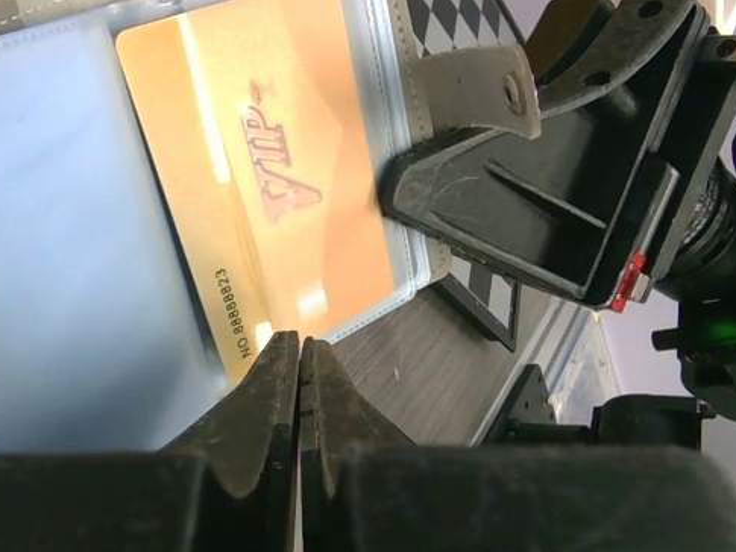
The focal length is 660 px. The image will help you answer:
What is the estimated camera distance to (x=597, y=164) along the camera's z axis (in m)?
0.21

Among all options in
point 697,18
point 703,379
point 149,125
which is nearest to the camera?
point 149,125

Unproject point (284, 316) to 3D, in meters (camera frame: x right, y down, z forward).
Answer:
(-0.021, 0.010, 0.163)

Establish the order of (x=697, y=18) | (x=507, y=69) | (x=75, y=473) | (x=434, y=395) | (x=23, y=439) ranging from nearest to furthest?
(x=75, y=473) < (x=23, y=439) < (x=507, y=69) < (x=697, y=18) < (x=434, y=395)

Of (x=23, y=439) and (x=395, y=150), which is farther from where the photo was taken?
(x=395, y=150)

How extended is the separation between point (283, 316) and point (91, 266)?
0.06m

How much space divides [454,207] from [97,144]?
0.328 ft

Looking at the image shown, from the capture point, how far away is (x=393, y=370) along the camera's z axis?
43.3 centimetres

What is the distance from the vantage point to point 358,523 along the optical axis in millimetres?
33

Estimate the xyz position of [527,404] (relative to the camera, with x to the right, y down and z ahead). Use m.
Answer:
(0.134, 0.109, 0.574)

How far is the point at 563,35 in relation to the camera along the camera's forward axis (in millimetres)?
223

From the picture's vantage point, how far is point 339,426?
8.9 centimetres

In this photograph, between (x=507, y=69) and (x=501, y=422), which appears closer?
(x=507, y=69)

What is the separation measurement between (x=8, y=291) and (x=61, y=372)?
0.060ft

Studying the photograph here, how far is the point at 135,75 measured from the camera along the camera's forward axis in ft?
0.41

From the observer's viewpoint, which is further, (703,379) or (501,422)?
(501,422)

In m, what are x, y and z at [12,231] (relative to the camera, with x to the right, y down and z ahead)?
(-0.057, -0.007, 0.100)

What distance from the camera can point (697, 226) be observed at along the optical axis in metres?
0.24

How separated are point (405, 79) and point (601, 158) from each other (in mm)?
78

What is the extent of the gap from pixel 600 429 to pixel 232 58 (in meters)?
0.43

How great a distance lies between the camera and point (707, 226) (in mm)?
244

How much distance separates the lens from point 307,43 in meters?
0.15
